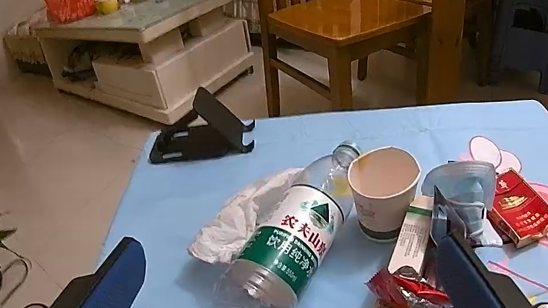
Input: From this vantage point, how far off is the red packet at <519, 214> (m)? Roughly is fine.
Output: About 0.30 m.
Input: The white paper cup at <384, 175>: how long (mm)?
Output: It comes to about 89 mm.
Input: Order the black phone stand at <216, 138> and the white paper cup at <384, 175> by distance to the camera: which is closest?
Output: The nearer one is the white paper cup.
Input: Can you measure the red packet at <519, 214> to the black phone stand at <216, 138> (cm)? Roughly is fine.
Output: Approximately 39 cm.
